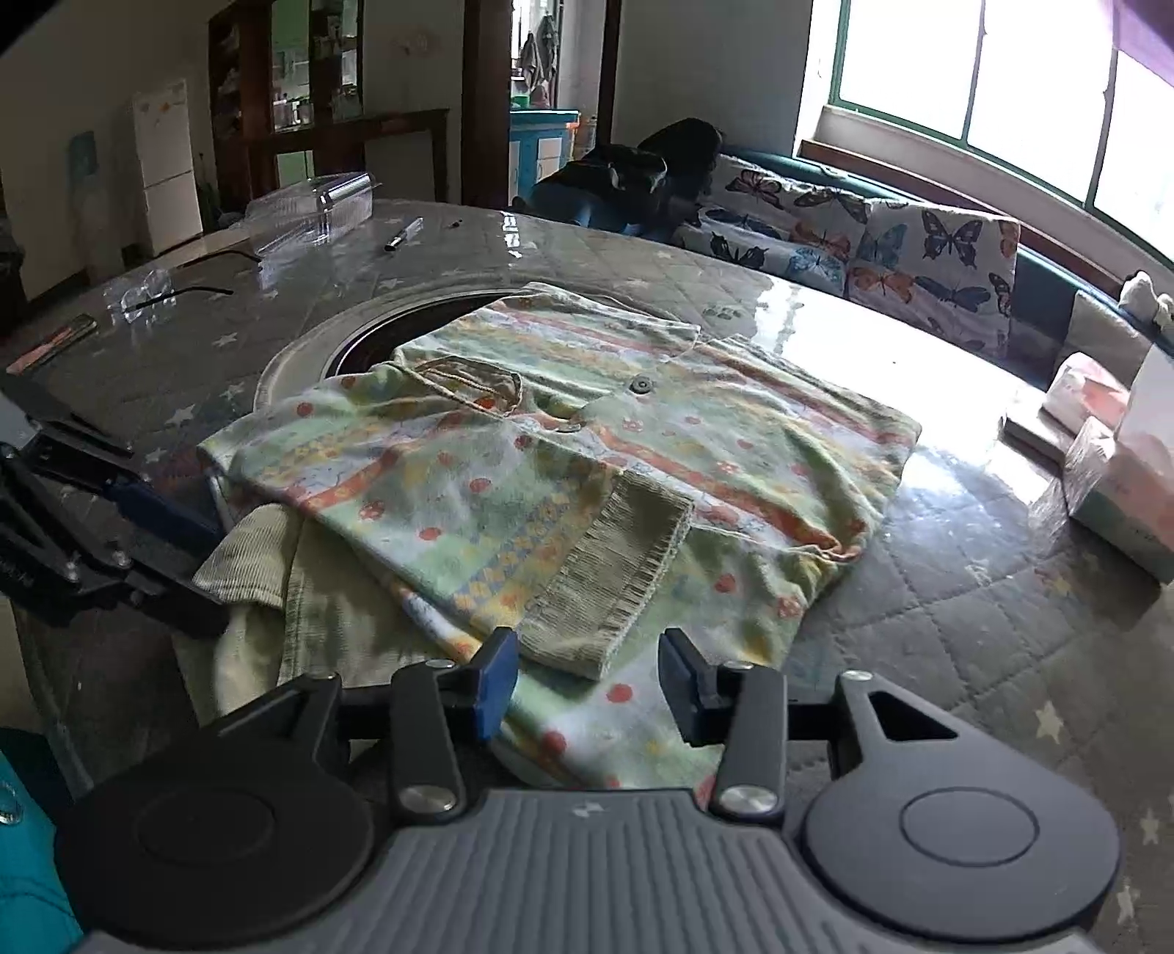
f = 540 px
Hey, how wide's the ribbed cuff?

3.6 cm.

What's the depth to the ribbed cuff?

20.9 cm.

